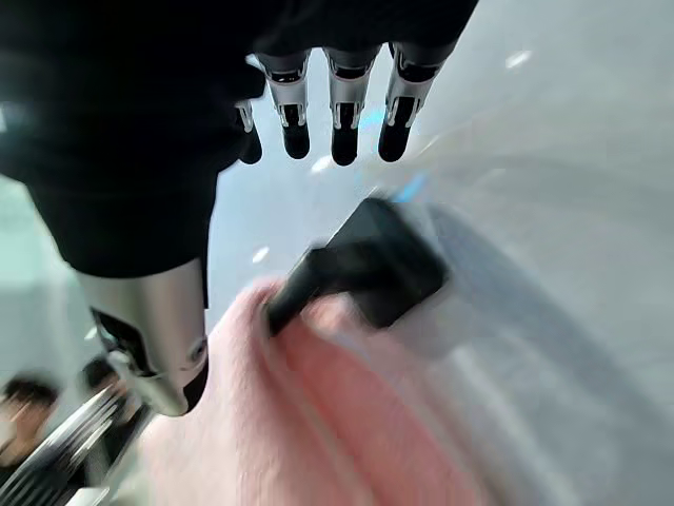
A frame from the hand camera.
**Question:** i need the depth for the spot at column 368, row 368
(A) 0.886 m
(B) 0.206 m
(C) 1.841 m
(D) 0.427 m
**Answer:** B

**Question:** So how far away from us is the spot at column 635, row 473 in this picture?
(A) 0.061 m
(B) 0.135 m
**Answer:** B

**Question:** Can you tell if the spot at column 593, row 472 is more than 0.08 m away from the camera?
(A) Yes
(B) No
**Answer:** A

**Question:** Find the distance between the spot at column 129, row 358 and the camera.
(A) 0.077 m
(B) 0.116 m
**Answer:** A

